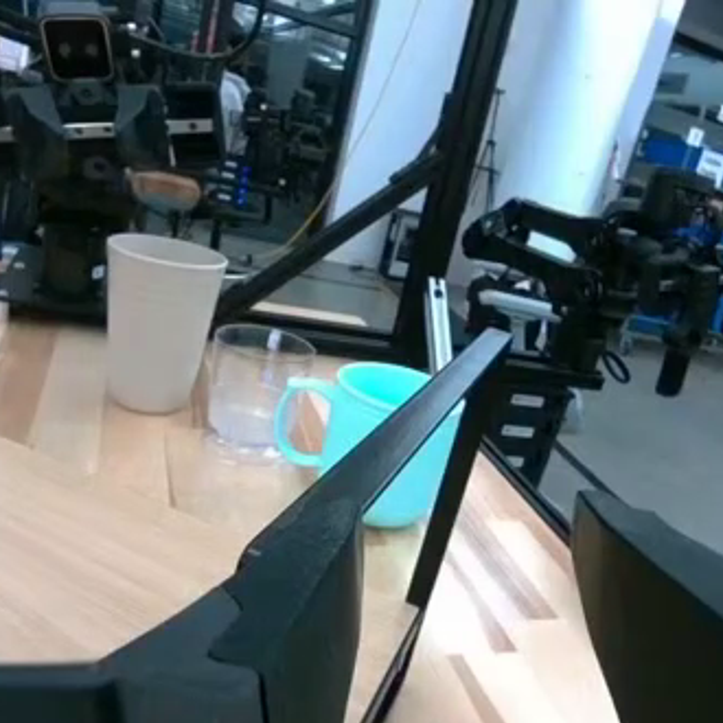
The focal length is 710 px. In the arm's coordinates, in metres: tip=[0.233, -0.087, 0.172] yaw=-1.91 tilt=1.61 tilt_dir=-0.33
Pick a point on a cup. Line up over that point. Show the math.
Cup: at (165, 270)
Spot straight below the gripper: below the picture
Error right in the picture: about -0.167 m
Error up in the picture: about 0.400 m
Picture right, in the arm's axes = (cos(yaw), sin(yaw)) = (cos(-1.91), sin(-1.91)) = (-0.333, -0.943)
Picture up, in the arm's axes = (-sin(yaw), cos(yaw)) = (0.943, -0.333)
Move = error right * picture right + error up * picture up = -0.167 * (-0.333, -0.943) + 0.400 * (0.943, -0.333) = (0.433, 0.024) m
Goal = tip + move = (0.233, -0.087) + (0.433, 0.024) = (0.666, -0.063) m
Distance to move = sqrt(0.433^2 + 0.024^2) = 0.434 m
Lined up already (within 0.02 m)? 0.434 >= 0.02, so no
